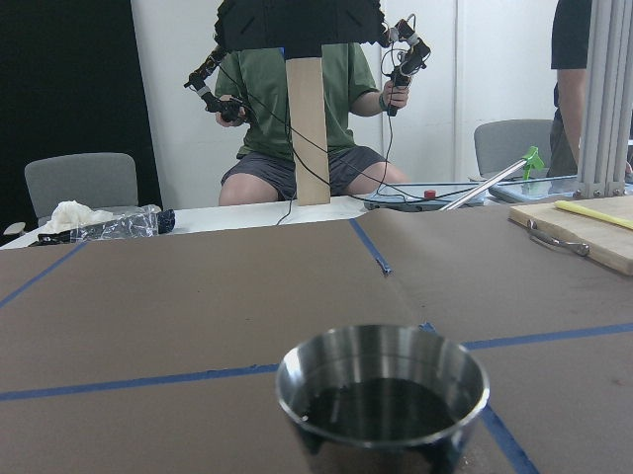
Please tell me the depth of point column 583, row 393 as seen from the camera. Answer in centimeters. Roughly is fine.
~27 cm

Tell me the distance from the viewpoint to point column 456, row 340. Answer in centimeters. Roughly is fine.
~34 cm

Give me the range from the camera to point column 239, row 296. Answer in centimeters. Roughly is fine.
~45 cm

